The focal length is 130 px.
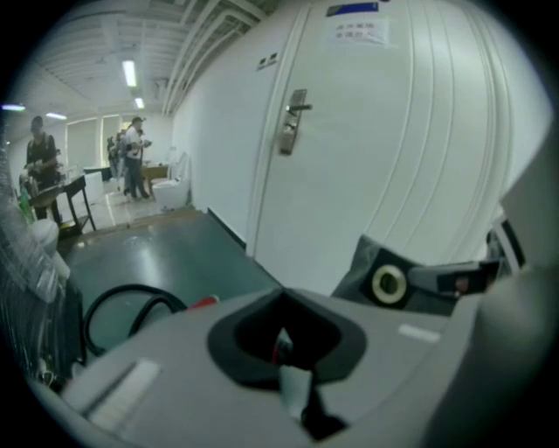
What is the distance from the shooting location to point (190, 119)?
1657mm

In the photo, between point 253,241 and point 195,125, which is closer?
point 253,241

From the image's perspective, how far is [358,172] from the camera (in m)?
0.417

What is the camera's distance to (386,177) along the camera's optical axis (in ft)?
1.176

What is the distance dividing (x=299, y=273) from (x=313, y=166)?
56.7 centimetres

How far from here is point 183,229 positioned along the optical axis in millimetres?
1167

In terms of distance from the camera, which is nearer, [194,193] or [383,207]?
[383,207]

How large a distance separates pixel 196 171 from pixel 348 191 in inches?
78.47

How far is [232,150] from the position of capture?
927 millimetres

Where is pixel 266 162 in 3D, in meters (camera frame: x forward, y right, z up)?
(0.694, -0.074, 0.340)

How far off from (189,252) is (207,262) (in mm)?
201

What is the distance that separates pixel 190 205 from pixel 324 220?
2.393 m

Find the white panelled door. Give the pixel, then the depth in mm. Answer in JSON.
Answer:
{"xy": [393, 157], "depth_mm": 327}

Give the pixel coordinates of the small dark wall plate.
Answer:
(267,61)

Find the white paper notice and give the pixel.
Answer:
(354,33)

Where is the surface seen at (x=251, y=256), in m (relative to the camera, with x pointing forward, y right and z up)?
(1.024, -0.233, -0.272)

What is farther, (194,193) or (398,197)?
(194,193)

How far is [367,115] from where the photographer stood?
1.099ft

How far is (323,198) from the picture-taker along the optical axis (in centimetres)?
53.3

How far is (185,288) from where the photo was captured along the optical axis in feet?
2.194
